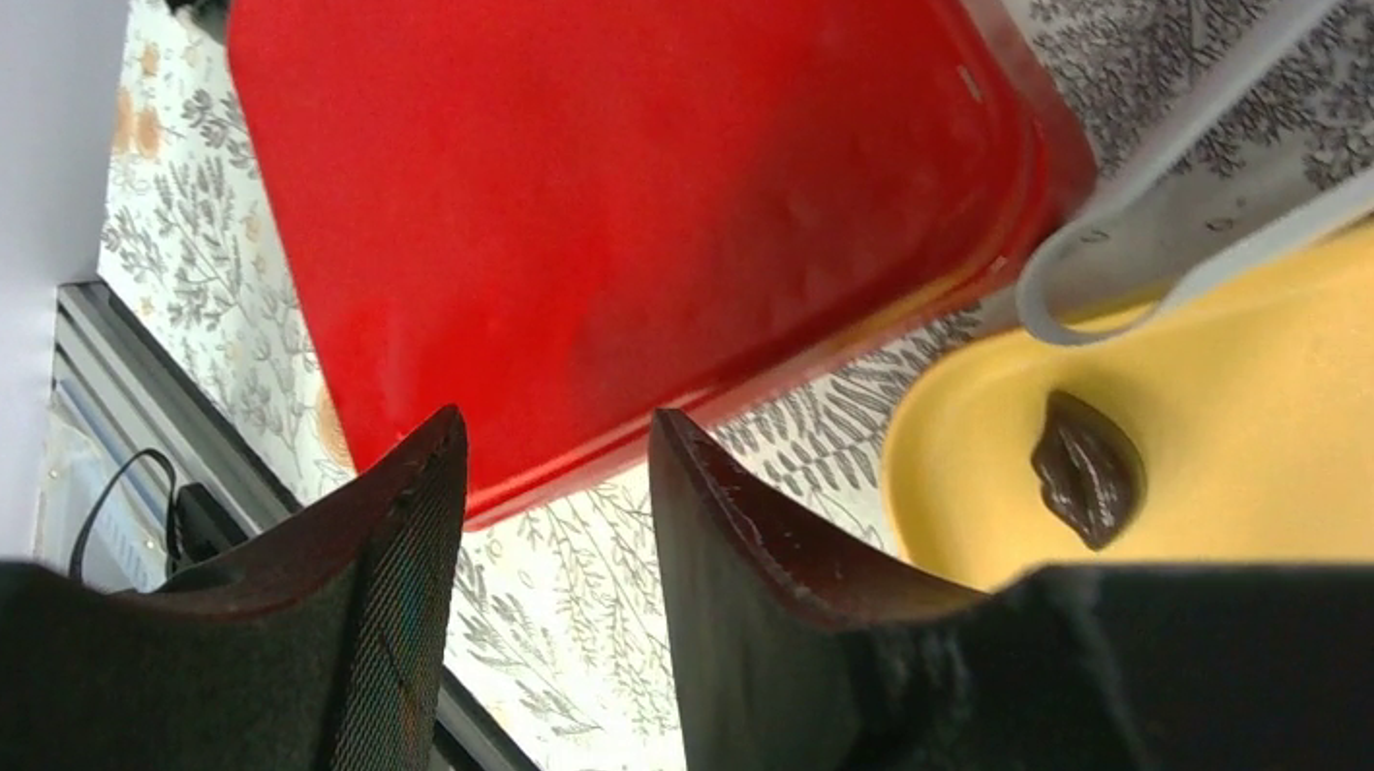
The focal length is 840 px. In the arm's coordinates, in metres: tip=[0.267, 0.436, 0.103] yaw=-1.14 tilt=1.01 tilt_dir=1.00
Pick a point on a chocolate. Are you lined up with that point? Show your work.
Chocolate: at (1090, 467)
Going straight down, the gripper lands at: (632, 409)
Gap right in the image ≈ 0.069 m
Gap up in the image ≈ -0.013 m
Image right, in the arm's axes = (cos(yaw), sin(yaw)) = (cos(-1.14), sin(-1.14)) = (0.418, -0.909)
Image up, in the arm's axes = (-sin(yaw), cos(yaw)) = (0.909, 0.418)
Move = gap right * image right + gap up * image up = 0.069 * (0.418, -0.909) + (-0.013) * (0.909, 0.418) = (0.017, -0.068) m
New position = tip + move = (0.267, 0.436) + (0.017, -0.068) = (0.284, 0.368) m
Length of the move = sqrt(0.017^2 + (-0.068)^2) = 0.070 m
Lined up (within 0.02 m)? 0.070 >= 0.02, so no
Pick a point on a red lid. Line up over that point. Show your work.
Red lid: at (644, 124)
Going straight down, the gripper lands at: (632, 409)
Gap right in the image ≈ 0.000 m
Gap up in the image ≈ 0.055 m
Image right, in the arm's axes = (cos(yaw), sin(yaw)) = (cos(-1.14), sin(-1.14)) = (0.418, -0.909)
Image up, in the arm's axes = (-sin(yaw), cos(yaw)) = (0.909, 0.418)
Move = gap right * image right + gap up * image up = 0.000 * (0.418, -0.909) + 0.055 * (0.909, 0.418) = (0.050, 0.023) m
New position = tip + move = (0.267, 0.436) + (0.050, 0.023) = (0.317, 0.459) m
Length of the move = sqrt(0.050^2 + 0.023^2) = 0.055 m
Lined up already (within 0.02 m)? 0.055 >= 0.02, so no
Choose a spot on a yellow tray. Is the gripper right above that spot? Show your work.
Yellow tray: at (1237, 386)
Going straight down, the gripper lands at: (632, 409)
Gap right in the image ≈ 0.091 m
Gap up in the image ≈ 0.004 m
Image right, in the arm's axes = (cos(yaw), sin(yaw)) = (cos(-1.14), sin(-1.14)) = (0.418, -0.909)
Image up, in the arm's axes = (-sin(yaw), cos(yaw)) = (0.909, 0.418)
Move = gap right * image right + gap up * image up = 0.091 * (0.418, -0.909) + 0.004 * (0.909, 0.418) = (0.042, -0.081) m
New position = tip + move = (0.267, 0.436) + (0.042, -0.081) = (0.309, 0.355) m
Length of the move = sqrt(0.042^2 + (-0.081)^2) = 0.091 m
Lined up (within 0.02 m)? 0.091 >= 0.02, so no
